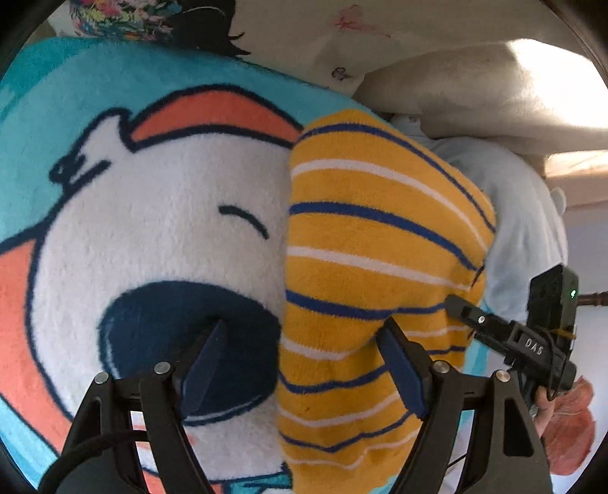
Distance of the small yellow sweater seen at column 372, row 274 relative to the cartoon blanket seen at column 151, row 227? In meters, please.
My estimate is 0.110 meters.
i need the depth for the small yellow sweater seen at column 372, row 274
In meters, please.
Looks like 0.104 meters.
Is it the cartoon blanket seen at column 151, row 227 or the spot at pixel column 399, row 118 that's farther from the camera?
The spot at pixel column 399, row 118, by depth.
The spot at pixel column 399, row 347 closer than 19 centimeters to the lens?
yes
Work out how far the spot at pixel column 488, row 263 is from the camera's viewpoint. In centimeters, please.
About 29.6 centimeters.
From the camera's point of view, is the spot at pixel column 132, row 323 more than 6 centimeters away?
yes
